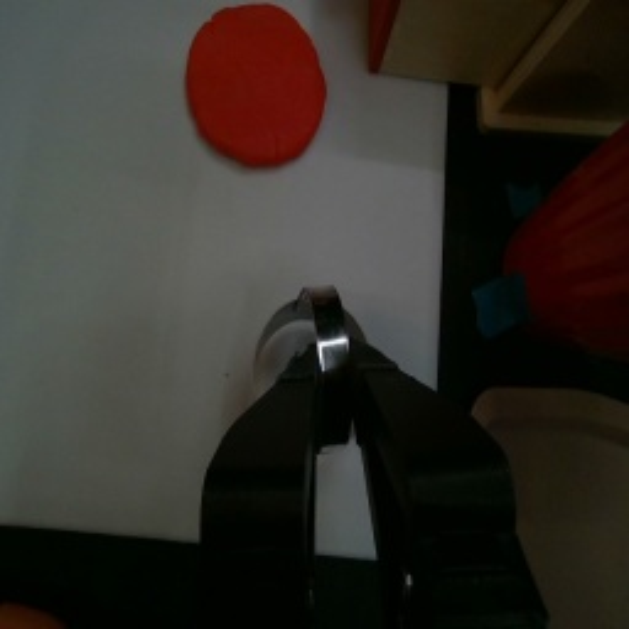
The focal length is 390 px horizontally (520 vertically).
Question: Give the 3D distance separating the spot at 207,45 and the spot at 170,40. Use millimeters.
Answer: 31 millimeters

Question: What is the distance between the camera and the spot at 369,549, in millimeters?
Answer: 219 millimeters

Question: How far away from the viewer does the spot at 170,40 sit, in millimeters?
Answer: 242 millimeters

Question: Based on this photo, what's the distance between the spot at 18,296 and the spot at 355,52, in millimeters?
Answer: 233 millimeters

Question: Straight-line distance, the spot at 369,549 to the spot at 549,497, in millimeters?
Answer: 113 millimeters

